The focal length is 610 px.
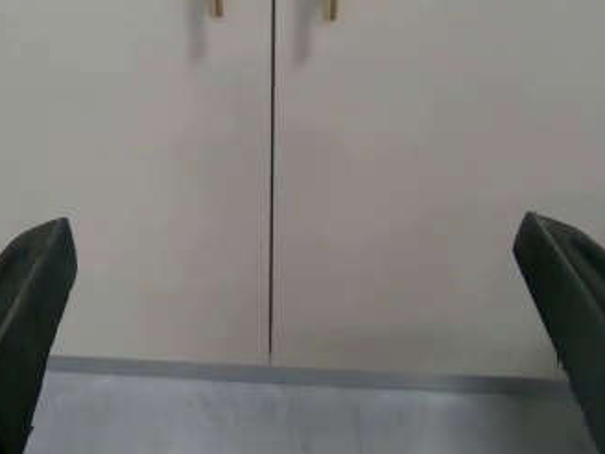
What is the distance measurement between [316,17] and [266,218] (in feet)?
0.64

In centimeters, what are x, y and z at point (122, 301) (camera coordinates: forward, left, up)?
(64.0, 20.0, -8.3)

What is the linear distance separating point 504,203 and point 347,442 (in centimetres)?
37.6

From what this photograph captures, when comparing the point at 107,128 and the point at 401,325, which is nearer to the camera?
the point at 107,128

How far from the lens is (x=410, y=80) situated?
480 mm

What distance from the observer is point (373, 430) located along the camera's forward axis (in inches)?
30.16

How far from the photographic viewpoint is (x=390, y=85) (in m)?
0.48

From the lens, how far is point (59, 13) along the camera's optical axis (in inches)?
17.26

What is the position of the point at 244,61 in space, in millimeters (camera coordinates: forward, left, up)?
(468, 47, 128)

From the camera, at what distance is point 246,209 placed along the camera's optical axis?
56.1cm

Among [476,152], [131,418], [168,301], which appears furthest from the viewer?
[131,418]

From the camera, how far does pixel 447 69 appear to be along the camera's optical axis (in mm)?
476

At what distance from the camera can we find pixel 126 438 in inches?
28.91

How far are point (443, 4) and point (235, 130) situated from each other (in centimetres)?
18.7

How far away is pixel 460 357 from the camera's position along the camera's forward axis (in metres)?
0.71

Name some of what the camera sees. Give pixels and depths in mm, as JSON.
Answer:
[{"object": "cabinet doors", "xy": [275, 144], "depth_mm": 518}]

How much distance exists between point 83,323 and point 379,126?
403 millimetres
